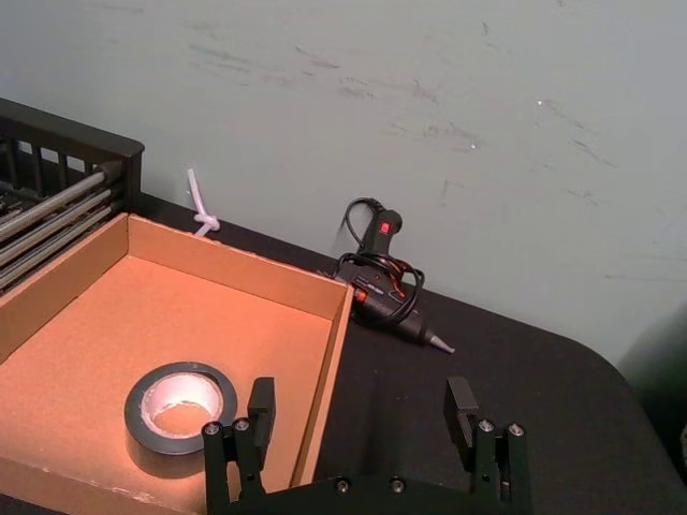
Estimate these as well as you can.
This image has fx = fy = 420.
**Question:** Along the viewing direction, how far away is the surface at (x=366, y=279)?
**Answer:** 36.3 centimeters

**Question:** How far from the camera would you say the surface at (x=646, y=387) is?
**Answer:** 47.7 centimeters

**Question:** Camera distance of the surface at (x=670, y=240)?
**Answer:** 38.8 centimeters

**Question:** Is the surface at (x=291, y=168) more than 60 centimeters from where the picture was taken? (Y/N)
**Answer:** N

